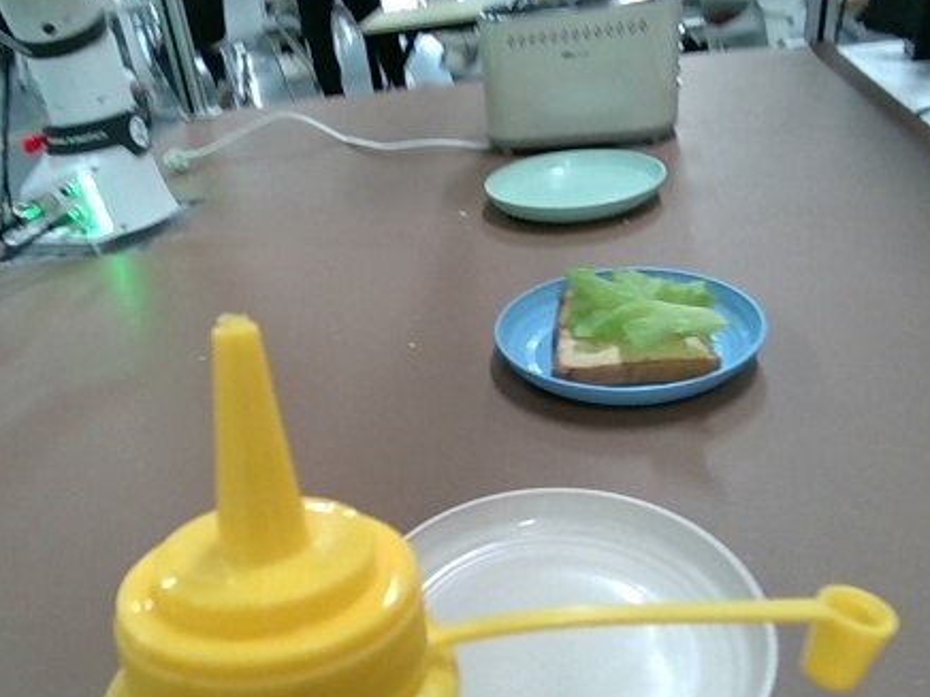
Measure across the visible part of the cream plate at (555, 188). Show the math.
Actual size ≈ 19.3 cm
Opposite edges: (490, 195), (664, 176)
Size in pixels = √((664 - 490)² + (195 - 176)²) = 175 px
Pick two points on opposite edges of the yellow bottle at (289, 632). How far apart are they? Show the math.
Actual size ≈ 4.3 cm
Opposite edges: (116, 609), (452, 655)
Size in pixels = √((452 - 116)² + (655 - 609)²) = 339 px
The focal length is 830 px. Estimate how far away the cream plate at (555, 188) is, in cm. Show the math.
Depth = focal length · actual size / size in pixels = 830 · 19.3 / 175 = 91.5 cm
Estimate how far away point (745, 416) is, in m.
0.551
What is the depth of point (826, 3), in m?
1.383
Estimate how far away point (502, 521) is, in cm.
47.4
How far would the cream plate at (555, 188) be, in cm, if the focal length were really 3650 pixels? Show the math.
Depth = focal length · actual size / size in pixels = 3650 · 19.3 / 175 = 402.5 cm
